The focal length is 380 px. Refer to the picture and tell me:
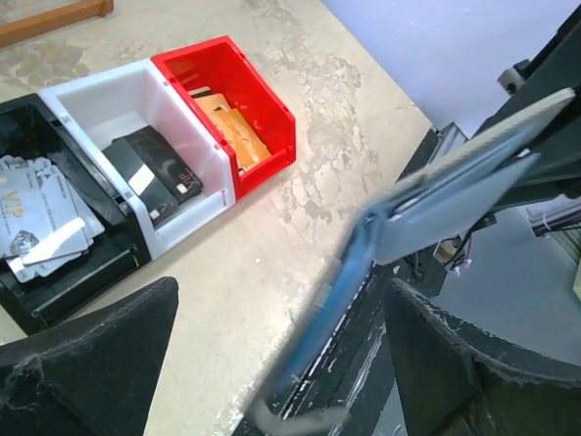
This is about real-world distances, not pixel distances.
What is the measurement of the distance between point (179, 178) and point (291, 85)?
0.284 m

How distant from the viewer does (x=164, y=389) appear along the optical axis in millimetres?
379

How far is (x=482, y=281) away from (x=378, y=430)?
1.152 ft

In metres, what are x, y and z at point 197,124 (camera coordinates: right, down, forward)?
(-0.102, -0.102, 0.421)

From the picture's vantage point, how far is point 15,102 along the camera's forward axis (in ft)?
1.114

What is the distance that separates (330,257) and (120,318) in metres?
0.454

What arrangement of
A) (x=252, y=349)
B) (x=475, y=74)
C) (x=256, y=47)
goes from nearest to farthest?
(x=252, y=349), (x=256, y=47), (x=475, y=74)

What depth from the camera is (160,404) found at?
14.66 inches

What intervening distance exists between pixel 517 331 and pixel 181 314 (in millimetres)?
598

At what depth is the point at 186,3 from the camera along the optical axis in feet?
1.935

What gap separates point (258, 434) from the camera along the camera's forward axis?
40.6 centimetres

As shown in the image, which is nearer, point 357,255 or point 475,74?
point 357,255

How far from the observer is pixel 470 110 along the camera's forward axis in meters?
0.790

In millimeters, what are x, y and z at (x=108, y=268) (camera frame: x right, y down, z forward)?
(-170, 48, 358)

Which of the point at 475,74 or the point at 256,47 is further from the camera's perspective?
the point at 475,74

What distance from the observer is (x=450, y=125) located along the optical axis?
2.730ft

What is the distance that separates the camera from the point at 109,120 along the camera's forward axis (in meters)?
0.441

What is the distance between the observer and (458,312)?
615 millimetres

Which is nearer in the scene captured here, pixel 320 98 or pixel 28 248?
pixel 28 248

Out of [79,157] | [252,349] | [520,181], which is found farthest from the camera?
[252,349]

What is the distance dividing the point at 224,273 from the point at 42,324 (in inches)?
7.41

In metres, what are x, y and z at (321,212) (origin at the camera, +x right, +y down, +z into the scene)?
(0.047, -0.009, 0.564)

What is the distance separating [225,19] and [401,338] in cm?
63.0
